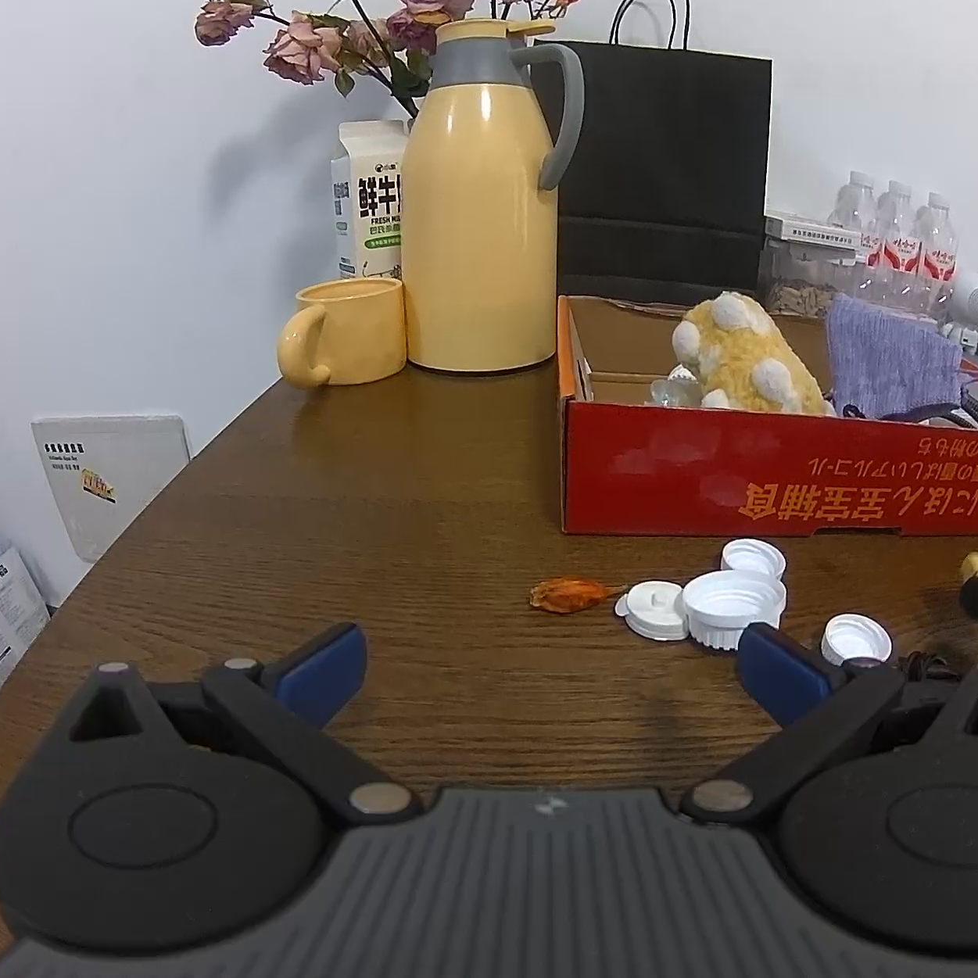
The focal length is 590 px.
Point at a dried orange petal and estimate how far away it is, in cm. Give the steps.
Location: (565, 593)
Endpoints: (529, 596), (614, 596)
Apparent size = 614 − 529 = 85 px
Real size ≈ 3.6 cm
Distance = focal length × real size ÷ apparent size = 590 × 3.6 ÷ 85 = 25.0 cm
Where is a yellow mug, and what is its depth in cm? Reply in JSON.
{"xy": [346, 337], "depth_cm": 45.0}
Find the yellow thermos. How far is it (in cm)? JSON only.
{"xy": [479, 235], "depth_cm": 43.8}
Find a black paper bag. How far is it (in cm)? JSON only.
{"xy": [659, 165], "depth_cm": 53.7}
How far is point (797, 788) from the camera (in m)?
0.062
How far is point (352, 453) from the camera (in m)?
0.364
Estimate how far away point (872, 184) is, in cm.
58.9
